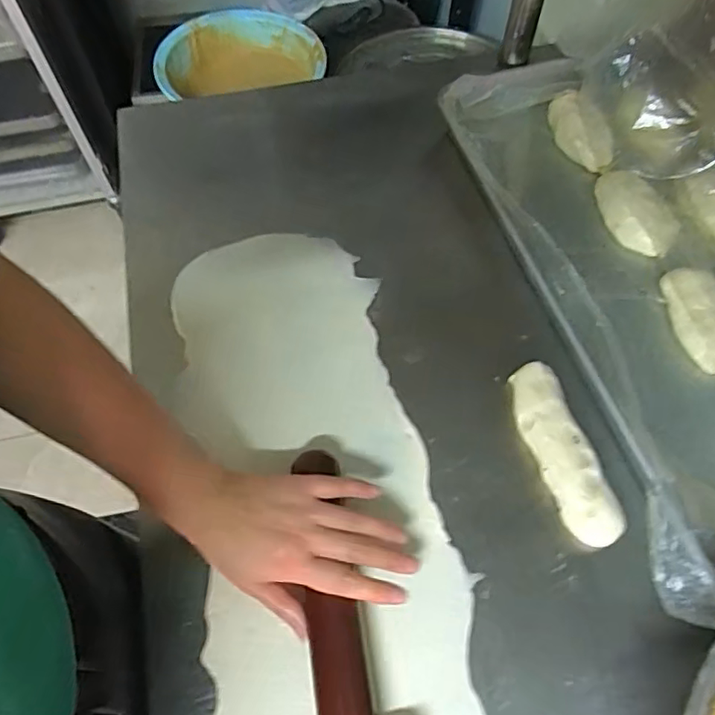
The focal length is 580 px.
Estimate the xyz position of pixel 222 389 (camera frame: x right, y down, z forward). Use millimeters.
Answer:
(-126, 30, 537)

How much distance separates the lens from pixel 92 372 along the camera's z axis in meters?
0.371

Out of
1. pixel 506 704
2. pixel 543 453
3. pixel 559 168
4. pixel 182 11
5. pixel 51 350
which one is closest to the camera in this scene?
pixel 51 350

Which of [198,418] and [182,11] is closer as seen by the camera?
[198,418]

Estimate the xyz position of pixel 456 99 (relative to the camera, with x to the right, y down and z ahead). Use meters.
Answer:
(0.108, -0.282, 0.631)

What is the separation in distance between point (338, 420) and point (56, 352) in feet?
0.798

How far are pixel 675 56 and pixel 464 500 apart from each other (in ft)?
1.770

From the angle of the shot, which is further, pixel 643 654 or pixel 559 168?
pixel 559 168

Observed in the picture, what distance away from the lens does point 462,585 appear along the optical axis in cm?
45.8

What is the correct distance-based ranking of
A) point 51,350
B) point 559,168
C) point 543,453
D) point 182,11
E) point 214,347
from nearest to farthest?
1. point 51,350
2. point 543,453
3. point 214,347
4. point 559,168
5. point 182,11

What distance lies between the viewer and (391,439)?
51.2 cm

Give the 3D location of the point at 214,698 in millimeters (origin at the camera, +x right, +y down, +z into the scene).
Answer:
(-104, 249, 420)

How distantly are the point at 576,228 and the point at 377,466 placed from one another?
343 mm

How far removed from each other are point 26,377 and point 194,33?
52.39 inches

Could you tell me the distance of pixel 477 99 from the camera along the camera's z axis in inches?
24.92

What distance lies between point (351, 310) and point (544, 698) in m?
0.364

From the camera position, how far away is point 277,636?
1.413ft

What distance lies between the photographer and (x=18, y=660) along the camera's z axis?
0.253 meters

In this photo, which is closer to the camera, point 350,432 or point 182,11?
point 350,432

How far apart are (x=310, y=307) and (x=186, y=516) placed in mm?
246

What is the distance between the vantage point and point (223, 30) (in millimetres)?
1388

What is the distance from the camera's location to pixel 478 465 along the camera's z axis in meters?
0.502

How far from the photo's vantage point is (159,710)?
16.88 inches
